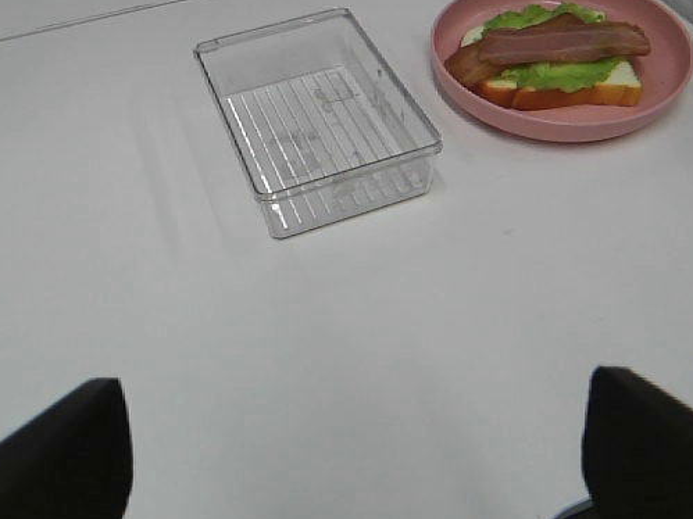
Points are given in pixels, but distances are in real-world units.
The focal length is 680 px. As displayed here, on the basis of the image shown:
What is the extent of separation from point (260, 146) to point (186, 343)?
0.601ft

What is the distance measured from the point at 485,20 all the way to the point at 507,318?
0.320 metres

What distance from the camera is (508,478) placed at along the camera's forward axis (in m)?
0.363

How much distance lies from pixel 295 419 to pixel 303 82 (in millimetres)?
313

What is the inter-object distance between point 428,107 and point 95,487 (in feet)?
1.621

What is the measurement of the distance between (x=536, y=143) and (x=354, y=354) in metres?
0.234

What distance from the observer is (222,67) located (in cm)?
56.2

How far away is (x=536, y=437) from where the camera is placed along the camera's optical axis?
0.377 metres

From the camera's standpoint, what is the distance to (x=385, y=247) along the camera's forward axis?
18.42 inches

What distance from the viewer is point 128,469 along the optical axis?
12.1 centimetres

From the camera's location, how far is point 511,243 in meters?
0.465

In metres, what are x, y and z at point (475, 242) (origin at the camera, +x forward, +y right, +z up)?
(0.467, 0.088, 0.012)

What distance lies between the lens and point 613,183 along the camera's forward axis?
0.496 meters

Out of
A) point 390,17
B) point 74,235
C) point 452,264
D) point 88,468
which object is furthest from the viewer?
point 390,17

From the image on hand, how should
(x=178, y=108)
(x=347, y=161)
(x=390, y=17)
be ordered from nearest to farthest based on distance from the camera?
1. (x=347, y=161)
2. (x=178, y=108)
3. (x=390, y=17)

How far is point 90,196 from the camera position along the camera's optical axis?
51.0cm

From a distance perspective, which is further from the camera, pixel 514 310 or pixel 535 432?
pixel 514 310

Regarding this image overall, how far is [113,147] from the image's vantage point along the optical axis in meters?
0.544

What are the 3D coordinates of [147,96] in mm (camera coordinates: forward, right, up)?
(583, -169, 139)

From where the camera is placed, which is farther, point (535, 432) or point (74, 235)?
point (74, 235)

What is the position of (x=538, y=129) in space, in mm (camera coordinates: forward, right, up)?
(512, 144, 97)

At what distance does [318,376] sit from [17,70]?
0.420 meters
